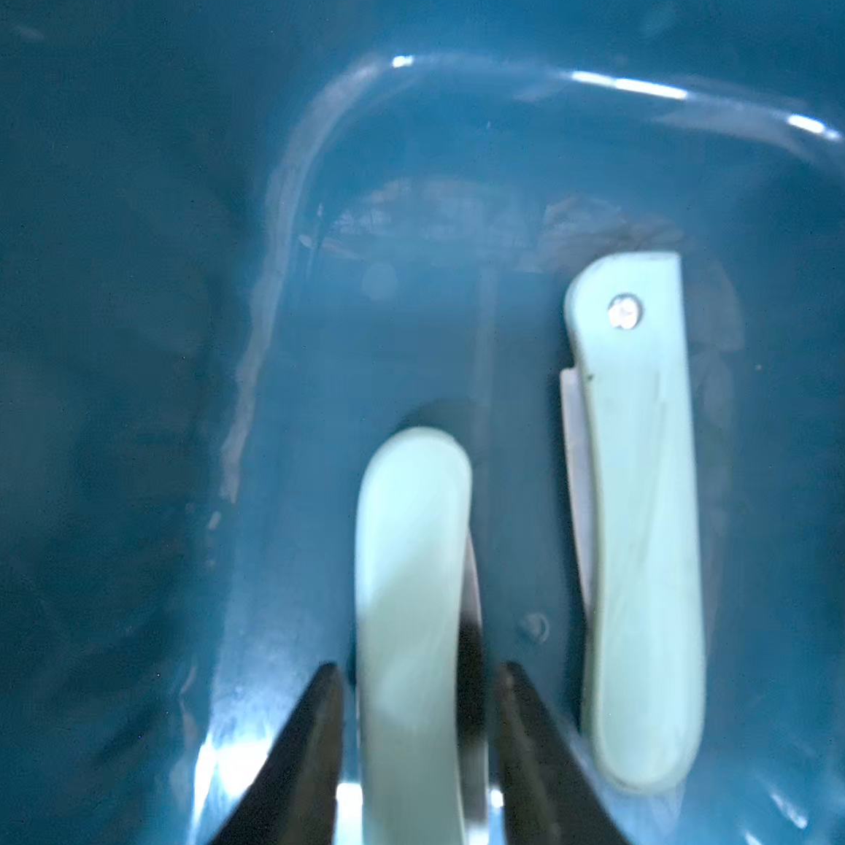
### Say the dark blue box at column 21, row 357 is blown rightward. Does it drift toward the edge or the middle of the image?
the middle

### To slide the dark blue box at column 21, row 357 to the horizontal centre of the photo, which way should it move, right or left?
right

